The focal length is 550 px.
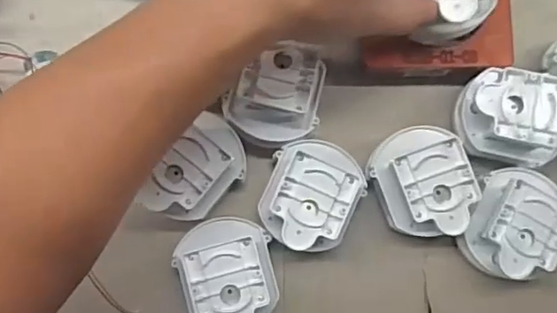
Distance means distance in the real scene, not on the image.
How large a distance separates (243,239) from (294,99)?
0.092 meters

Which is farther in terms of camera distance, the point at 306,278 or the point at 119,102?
the point at 306,278

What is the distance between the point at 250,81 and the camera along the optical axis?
0.339 metres

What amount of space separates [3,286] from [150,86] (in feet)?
0.353

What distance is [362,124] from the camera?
0.425 m

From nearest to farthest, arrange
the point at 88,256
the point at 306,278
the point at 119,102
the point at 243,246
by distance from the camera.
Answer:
1. the point at 119,102
2. the point at 88,256
3. the point at 243,246
4. the point at 306,278

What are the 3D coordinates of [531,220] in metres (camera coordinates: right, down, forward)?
(0.154, 0.039, 0.336)

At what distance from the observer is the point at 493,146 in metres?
0.365

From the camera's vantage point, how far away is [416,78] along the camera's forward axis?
38.0 cm

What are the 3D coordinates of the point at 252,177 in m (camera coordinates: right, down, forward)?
(-0.018, 0.014, 0.373)

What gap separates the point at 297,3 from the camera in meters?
0.252

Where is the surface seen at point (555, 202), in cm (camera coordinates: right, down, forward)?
(16.9, 2.8, 33.7)

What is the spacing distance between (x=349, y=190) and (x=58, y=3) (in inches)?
9.71

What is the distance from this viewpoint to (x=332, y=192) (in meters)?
0.333

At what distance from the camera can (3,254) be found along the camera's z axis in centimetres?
23.1

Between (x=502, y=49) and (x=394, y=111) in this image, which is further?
(x=394, y=111)

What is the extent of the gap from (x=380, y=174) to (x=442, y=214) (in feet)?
0.154

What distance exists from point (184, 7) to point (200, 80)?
32 millimetres

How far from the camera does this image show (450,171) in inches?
13.33

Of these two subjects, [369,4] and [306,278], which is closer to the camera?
[369,4]

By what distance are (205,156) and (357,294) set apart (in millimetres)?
139

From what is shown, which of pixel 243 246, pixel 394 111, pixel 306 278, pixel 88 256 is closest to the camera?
pixel 88 256

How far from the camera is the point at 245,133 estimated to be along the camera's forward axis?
1.191 ft
